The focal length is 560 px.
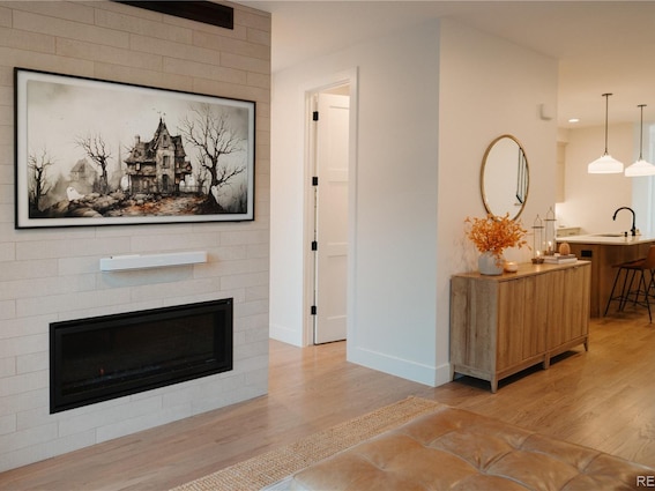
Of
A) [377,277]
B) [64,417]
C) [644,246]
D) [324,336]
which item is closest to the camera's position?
[64,417]

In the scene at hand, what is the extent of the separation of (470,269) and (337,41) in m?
2.13

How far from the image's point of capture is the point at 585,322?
4996mm

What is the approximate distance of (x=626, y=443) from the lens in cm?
310

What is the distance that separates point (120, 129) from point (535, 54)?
360 centimetres

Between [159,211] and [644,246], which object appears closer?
[159,211]

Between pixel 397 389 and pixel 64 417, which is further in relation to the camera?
pixel 397 389

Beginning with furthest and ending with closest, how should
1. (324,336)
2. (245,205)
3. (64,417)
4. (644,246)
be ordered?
(644,246)
(324,336)
(245,205)
(64,417)

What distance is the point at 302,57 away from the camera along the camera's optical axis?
5004 millimetres

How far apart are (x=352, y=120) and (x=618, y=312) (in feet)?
14.6

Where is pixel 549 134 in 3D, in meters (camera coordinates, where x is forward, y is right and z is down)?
(5.18, 2.08, -1.04)

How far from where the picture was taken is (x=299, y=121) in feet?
17.1

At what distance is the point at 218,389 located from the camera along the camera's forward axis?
3.67 metres

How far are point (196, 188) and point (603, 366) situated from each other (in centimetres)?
354

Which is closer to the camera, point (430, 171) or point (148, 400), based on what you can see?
point (148, 400)

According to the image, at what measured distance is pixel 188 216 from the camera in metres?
3.45

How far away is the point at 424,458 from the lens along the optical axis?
1977mm

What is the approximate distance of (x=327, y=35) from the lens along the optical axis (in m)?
4.36

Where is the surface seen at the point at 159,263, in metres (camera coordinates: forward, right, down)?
(3.26, -0.97, 0.11)

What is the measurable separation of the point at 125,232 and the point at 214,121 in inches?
35.3

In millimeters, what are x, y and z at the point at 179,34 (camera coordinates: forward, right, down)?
(3366, -884, -1265)

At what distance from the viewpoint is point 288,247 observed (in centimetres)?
539

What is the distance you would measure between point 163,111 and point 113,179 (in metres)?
0.51
